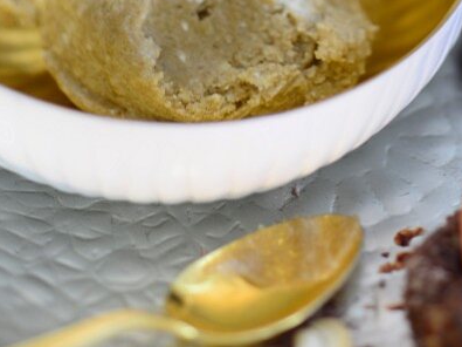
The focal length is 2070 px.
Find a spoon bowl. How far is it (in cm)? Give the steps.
Position in the image: (266, 279)
Edges: (176, 318), (360, 236)
Span in the image = √((360 − 176)² + (318 − 236)²) = 201 px
Physical span ≈ 3.2 cm
Depth = focal length × physical span ÷ span in the image = 2070 × 3.2 ÷ 201 = 33.0 cm
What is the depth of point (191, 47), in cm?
34.3
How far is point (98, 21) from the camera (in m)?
0.341
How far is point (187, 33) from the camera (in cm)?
34.3
